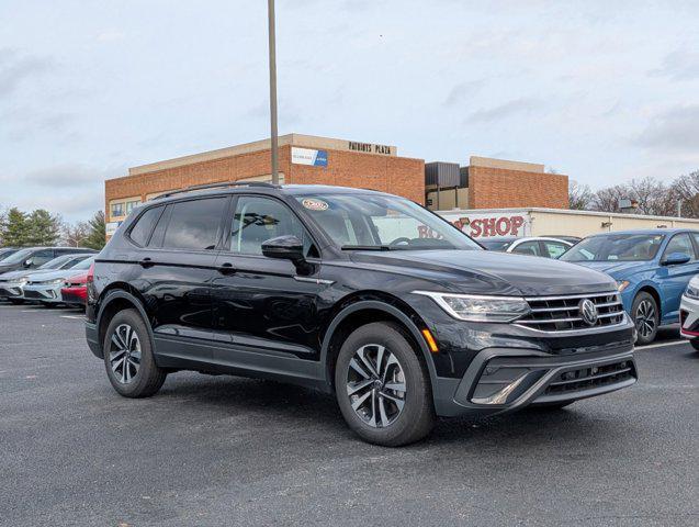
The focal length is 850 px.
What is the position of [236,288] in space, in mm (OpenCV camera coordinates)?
(-845, 185, 6320)

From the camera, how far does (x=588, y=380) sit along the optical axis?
206 inches

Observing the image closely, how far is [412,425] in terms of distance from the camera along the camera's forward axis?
5.16 meters

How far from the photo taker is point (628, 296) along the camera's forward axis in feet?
34.6

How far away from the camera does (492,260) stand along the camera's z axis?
5594 millimetres

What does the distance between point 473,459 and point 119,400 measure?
11.6 ft

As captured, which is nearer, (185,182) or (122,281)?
(122,281)

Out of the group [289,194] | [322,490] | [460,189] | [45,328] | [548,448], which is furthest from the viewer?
[460,189]

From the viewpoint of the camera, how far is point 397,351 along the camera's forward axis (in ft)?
17.2

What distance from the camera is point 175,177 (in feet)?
194

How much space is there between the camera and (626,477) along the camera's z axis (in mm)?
4633

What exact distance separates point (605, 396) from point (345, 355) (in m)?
2.55

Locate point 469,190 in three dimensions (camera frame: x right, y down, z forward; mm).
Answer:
(8625, -5262, 60969)

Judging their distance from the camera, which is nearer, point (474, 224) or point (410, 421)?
point (410, 421)

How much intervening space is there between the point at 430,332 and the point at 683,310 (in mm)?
5606

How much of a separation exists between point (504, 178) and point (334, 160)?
57.2 feet

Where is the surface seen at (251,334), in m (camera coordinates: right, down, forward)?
(-0.72, 0.52, 6.19)

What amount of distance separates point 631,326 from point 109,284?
4.47m

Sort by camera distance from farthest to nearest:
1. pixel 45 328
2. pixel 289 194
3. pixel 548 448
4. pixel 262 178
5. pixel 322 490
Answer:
pixel 262 178 > pixel 45 328 > pixel 289 194 > pixel 548 448 > pixel 322 490

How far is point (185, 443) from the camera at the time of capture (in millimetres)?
5668

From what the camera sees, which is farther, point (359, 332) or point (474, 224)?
point (474, 224)

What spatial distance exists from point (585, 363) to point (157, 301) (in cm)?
359

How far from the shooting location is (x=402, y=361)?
521cm
